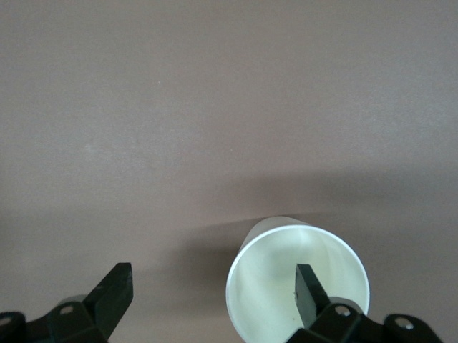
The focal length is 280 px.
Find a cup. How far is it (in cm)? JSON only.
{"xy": [262, 311], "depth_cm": 18.5}
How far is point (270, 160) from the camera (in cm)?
23.1
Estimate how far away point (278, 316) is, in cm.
18.4
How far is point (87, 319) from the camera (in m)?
0.10
